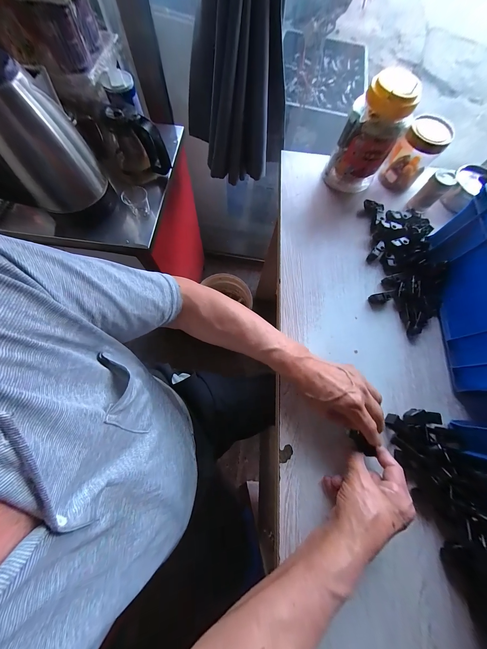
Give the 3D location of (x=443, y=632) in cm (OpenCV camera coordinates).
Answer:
(25.4, 39.0, 26.8)

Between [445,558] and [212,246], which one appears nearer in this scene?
[445,558]

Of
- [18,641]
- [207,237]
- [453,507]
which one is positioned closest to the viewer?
[18,641]

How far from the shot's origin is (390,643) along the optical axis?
26.1 cm

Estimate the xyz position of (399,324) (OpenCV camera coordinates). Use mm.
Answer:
(295, 0, 399)

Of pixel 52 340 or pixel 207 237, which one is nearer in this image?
pixel 52 340

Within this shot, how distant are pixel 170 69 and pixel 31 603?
4.101 ft

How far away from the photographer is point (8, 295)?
16.4 cm

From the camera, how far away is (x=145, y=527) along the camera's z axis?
255mm

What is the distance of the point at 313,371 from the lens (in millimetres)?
307

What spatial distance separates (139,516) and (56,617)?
0.091m

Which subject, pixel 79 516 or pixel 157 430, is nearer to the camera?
pixel 79 516

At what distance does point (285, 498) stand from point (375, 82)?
683mm

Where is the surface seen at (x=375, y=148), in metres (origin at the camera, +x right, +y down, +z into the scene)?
(0.254, -0.338, 0.406)

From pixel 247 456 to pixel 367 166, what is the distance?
110.8 centimetres

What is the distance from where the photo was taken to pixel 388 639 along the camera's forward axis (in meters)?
0.262

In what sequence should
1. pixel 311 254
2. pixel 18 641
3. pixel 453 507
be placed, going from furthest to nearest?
pixel 311 254
pixel 453 507
pixel 18 641

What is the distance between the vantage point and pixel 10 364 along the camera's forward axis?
159 millimetres

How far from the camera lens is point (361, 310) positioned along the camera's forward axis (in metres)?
0.406

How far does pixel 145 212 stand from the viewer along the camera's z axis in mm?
495

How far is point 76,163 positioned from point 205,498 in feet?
3.888

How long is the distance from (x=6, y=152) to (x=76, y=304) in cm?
35.7

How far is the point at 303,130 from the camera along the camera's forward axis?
0.878 metres
